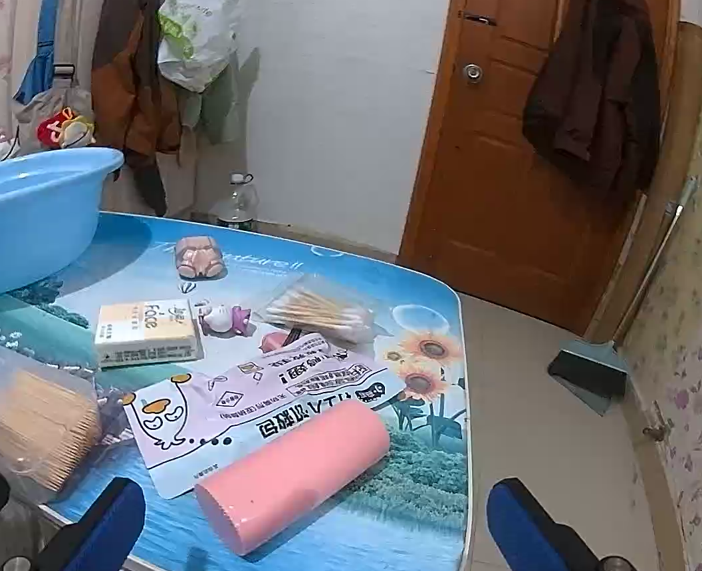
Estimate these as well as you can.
**Question:** What's the range from the camera to point (280, 326)?
**Answer:** Relative to the camera, point (280, 326) sits at a depth of 267 mm.

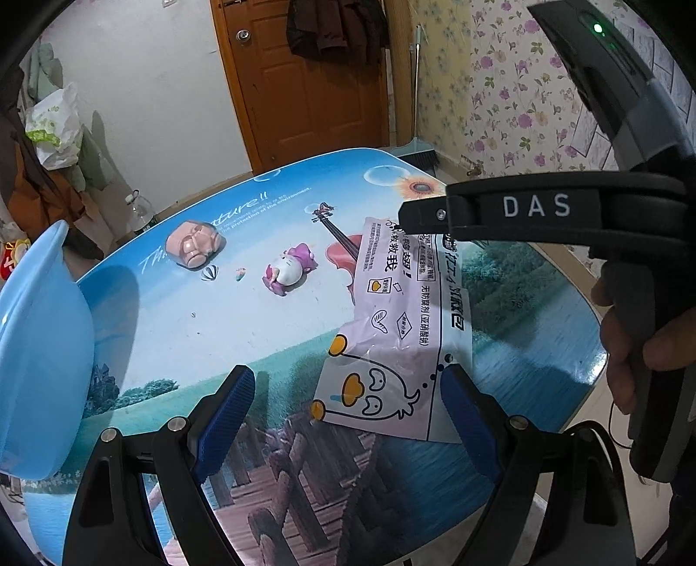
**Question:** What's the range from the camera to point (490, 306)?
**Answer:** Relative to the camera, point (490, 306) sits at a depth of 139 mm.

